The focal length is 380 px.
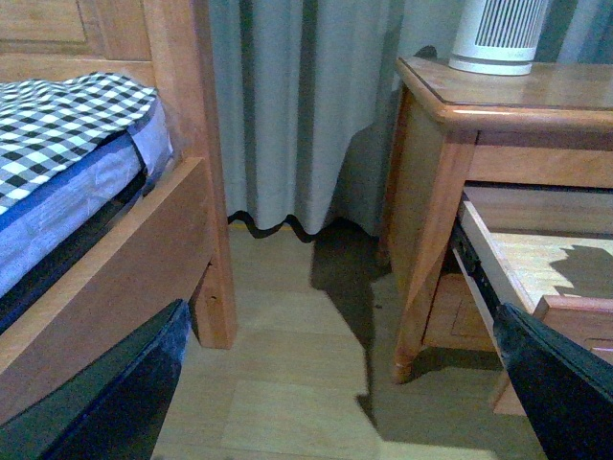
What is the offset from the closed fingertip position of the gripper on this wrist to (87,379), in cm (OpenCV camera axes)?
(-4.9, 0.5, -3.2)

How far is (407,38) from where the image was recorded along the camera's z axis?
0.754 metres

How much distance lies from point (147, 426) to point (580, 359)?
0.298 feet

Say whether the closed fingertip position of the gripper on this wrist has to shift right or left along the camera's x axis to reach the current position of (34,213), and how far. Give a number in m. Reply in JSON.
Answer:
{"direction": "left", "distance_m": 0.197}

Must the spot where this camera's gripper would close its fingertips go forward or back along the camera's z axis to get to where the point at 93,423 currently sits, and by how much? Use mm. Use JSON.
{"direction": "back", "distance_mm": 38}

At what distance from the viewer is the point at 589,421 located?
0.072 m

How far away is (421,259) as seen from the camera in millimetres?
515

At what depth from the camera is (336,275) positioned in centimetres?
93.0

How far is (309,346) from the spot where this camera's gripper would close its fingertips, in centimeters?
65.7

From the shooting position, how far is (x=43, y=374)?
0.780ft

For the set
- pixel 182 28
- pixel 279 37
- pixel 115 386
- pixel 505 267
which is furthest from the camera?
pixel 279 37

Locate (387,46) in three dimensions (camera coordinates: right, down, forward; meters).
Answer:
(0.172, -0.401, 0.806)

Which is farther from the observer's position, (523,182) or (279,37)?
(279,37)

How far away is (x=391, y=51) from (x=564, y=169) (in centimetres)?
49.1

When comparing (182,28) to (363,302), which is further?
(363,302)

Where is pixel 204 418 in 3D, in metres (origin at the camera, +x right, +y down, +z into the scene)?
(-0.162, 0.290, 0.604)

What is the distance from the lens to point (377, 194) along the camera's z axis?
0.964m

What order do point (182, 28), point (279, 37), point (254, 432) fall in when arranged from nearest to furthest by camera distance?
point (182, 28)
point (254, 432)
point (279, 37)

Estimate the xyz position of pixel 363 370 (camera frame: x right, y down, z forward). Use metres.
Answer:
(0.103, 0.242, 0.684)

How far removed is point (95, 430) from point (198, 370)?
66.9cm

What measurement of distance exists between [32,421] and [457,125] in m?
0.434

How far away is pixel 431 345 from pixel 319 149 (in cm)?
50.3

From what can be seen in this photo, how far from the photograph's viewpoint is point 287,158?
3.138 ft

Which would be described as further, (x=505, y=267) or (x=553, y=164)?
(x=553, y=164)

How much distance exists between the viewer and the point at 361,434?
585mm

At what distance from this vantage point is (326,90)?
824 millimetres

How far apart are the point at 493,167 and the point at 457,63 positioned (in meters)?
0.262
